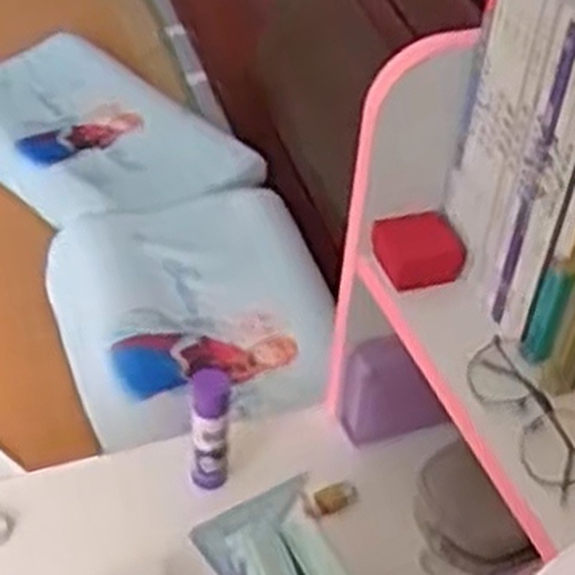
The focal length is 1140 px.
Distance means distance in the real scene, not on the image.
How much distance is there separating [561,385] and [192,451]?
0.307 meters

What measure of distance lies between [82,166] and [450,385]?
70.7 centimetres

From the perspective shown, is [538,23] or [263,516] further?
[263,516]

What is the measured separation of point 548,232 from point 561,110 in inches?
3.16

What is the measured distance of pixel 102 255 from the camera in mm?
1358

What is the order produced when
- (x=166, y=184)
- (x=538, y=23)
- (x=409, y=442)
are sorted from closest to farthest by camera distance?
1. (x=538, y=23)
2. (x=409, y=442)
3. (x=166, y=184)

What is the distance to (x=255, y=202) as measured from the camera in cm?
138.5

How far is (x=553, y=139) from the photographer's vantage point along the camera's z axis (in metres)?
0.718

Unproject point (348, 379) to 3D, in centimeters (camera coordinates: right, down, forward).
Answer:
(5.0, 7.5, 92.6)

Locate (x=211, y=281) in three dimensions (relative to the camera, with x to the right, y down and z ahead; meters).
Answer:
(-0.086, -0.007, 1.305)

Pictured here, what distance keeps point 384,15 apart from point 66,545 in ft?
2.677

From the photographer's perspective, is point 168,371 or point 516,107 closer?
point 516,107

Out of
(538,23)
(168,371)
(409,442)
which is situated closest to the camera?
(538,23)

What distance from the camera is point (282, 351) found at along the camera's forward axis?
1.186 meters

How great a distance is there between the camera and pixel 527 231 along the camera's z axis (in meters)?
0.758

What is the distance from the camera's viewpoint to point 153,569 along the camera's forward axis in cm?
81.8

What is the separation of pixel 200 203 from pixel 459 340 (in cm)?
53.1

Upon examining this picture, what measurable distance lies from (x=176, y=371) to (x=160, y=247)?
0.231m

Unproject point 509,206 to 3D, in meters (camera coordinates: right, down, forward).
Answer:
(0.151, -0.054, 0.780)

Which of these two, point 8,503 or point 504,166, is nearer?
point 504,166

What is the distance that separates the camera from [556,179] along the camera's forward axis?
2.367ft

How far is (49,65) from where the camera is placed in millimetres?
1622

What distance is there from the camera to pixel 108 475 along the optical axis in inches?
35.98
